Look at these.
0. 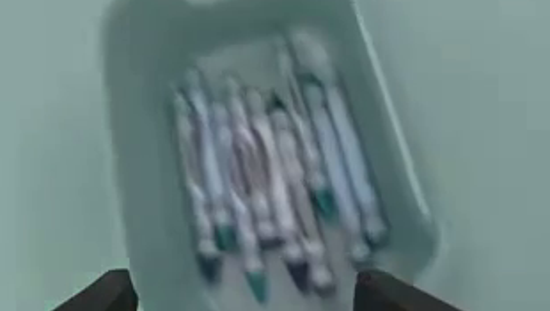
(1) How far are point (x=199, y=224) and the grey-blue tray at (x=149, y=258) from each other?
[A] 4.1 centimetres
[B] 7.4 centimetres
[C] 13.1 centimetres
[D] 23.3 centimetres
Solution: A
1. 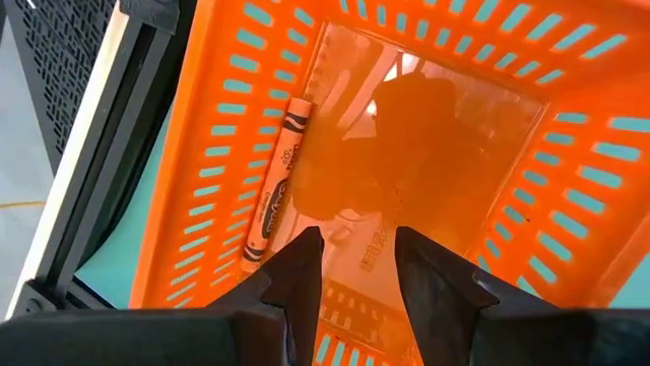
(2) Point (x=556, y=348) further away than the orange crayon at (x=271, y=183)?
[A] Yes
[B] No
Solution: B
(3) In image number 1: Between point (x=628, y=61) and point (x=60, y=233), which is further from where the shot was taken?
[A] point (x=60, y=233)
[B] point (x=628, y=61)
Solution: A
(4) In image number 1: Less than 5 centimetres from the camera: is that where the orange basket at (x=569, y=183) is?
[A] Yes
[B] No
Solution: B
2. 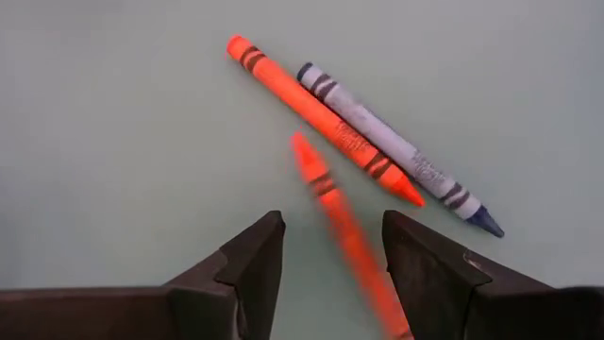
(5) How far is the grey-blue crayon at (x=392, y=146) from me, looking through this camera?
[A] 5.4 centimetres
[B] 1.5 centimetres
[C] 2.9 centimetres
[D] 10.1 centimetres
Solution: D
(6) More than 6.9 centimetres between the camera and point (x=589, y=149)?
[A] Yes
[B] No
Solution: A
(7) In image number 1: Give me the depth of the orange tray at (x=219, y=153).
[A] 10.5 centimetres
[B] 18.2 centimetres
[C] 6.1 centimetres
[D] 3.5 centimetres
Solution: A
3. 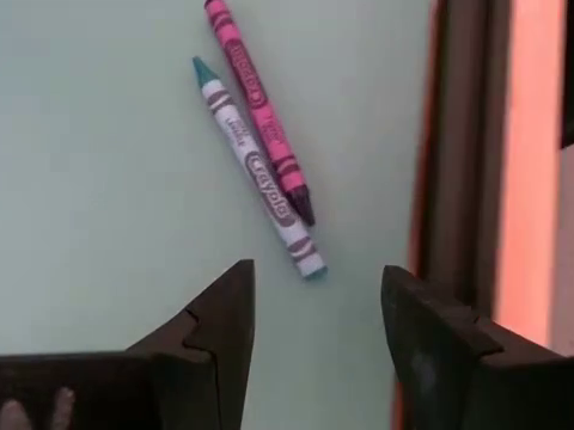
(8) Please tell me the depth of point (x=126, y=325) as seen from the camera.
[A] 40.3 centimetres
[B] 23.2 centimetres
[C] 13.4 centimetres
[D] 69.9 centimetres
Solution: C
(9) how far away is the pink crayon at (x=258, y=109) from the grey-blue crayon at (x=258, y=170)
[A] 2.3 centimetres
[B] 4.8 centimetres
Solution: A
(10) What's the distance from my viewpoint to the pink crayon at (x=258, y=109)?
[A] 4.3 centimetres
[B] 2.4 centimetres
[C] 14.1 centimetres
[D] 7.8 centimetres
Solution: C
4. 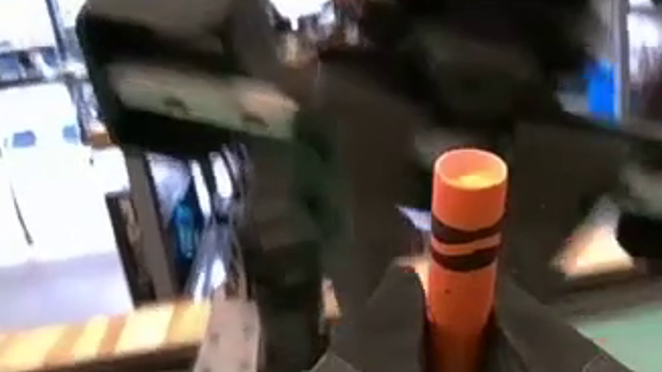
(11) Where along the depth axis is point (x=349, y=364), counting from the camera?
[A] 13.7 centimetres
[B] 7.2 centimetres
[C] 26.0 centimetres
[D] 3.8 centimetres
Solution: B
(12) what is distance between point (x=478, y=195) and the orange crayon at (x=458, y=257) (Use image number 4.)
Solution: 0.9 centimetres
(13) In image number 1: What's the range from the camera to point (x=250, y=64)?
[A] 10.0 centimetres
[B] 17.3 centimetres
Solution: A
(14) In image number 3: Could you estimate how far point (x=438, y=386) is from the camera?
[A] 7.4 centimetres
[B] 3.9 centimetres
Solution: A
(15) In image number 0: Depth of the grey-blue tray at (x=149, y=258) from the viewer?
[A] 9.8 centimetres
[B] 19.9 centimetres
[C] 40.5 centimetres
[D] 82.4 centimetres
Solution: B
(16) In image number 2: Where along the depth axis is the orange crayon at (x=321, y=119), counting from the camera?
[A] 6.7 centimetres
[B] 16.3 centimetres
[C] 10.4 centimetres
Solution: C
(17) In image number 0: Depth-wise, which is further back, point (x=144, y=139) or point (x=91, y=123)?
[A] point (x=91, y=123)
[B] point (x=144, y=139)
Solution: A
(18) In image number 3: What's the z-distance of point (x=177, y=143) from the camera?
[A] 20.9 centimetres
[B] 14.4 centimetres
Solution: B
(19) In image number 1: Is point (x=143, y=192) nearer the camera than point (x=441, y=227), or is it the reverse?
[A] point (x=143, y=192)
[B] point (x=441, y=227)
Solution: B
